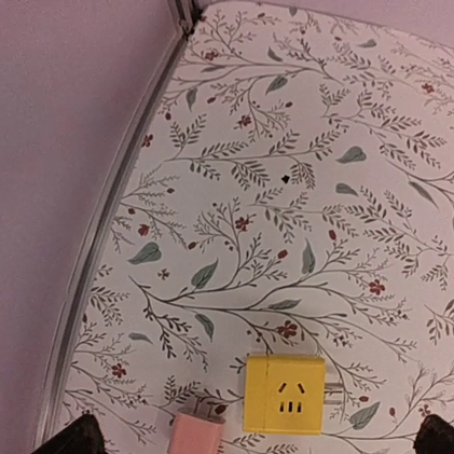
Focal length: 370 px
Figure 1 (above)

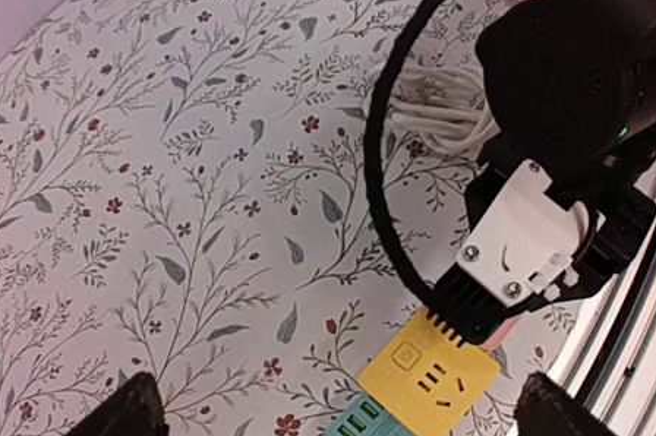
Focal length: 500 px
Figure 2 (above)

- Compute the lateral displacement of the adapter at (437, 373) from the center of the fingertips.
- 0.053m right
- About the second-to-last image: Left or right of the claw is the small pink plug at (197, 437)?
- Left
